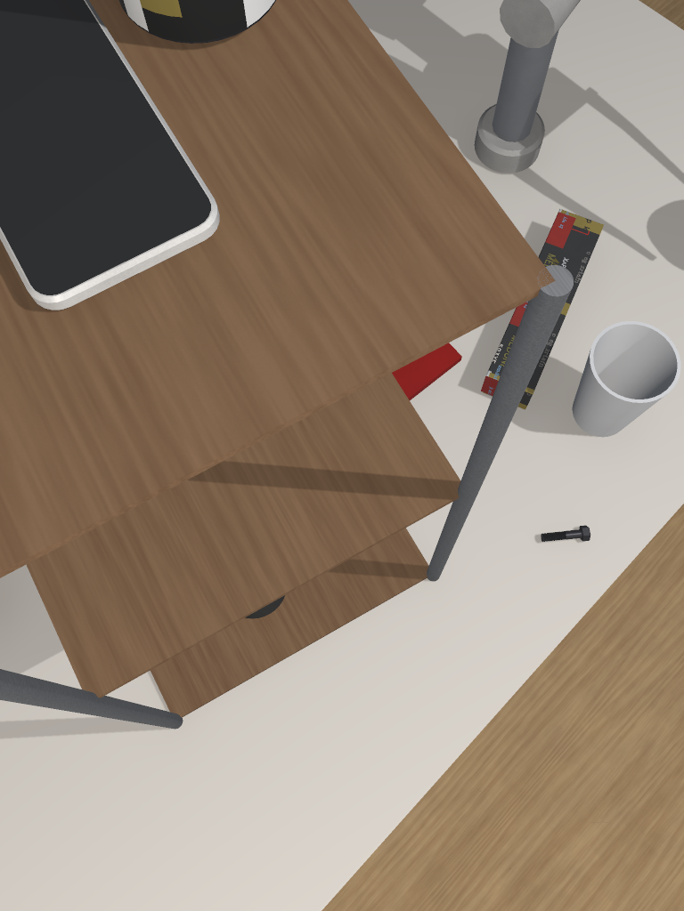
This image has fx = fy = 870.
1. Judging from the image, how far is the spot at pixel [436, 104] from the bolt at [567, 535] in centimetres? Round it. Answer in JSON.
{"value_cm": 50}
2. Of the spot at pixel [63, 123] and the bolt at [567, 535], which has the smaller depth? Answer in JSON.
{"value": "spot at pixel [63, 123]"}
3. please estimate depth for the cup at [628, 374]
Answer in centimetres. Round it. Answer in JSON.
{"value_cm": 80}
